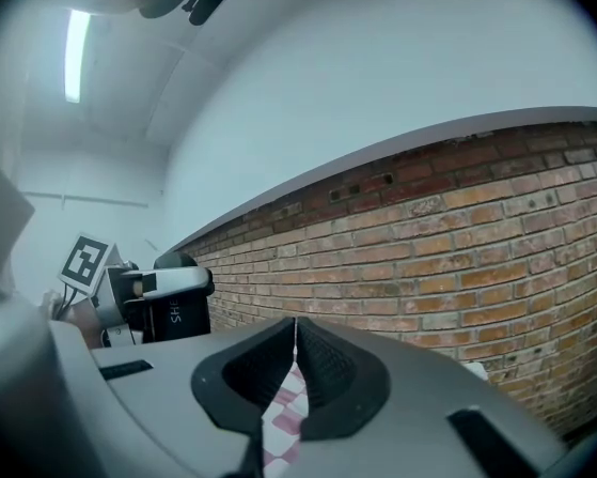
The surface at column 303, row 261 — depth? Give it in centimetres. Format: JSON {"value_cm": 66}
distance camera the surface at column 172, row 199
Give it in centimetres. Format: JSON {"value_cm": 158}
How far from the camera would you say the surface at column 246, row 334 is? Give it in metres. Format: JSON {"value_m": 0.08}
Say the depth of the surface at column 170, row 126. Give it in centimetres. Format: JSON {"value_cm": 171}
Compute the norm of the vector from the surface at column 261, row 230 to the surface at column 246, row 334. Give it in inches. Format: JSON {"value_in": 30}
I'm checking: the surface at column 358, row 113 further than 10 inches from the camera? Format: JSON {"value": true}
